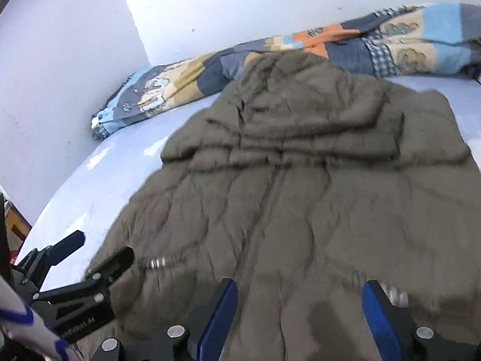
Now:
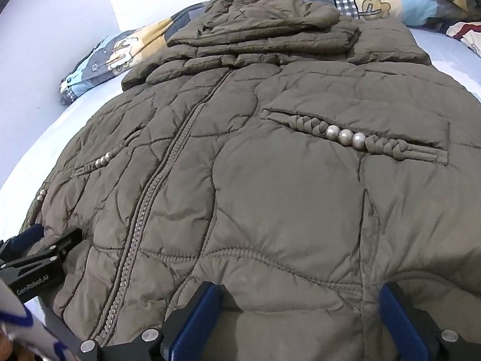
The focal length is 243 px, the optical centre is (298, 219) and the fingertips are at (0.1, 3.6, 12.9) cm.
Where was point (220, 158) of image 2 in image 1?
[288, 316]
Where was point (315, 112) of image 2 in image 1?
[369, 267]
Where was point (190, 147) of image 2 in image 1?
[257, 294]
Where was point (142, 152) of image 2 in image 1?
[207, 280]
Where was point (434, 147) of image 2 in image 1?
[465, 309]
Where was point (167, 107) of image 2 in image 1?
[221, 223]
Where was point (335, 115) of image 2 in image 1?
[385, 274]
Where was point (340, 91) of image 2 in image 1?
[390, 231]
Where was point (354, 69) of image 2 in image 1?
[401, 187]
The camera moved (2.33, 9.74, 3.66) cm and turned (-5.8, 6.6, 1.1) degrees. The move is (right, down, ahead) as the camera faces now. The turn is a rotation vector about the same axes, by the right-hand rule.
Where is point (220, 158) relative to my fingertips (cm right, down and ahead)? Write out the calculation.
In image 1: (288, 316)
Lens distortion: too large to triangulate
Estimated depth ~ 14.8 cm
Right of the camera ~ -5.1 cm
Down from the camera ~ -4.0 cm
From the fingertips = (right, down, depth) - fingertips = (-5.1, -4.0, 14.8) - (0.1, 3.6, 12.9) = (-5.2, -7.6, 1.9) cm
Between the fingers? no
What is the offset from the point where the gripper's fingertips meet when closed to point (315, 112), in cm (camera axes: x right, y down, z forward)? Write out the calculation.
In image 1: (369, 267)
Lens distortion: too large to triangulate
Estimated depth ~ 16.4 cm
Right of the camera ~ 1.2 cm
Down from the camera ~ -7.8 cm
From the fingertips = (right, down, depth) - fingertips = (1.2, -7.8, 16.4) - (0.1, 3.6, 12.9) = (1.1, -11.4, 3.5) cm
Between the fingers? no
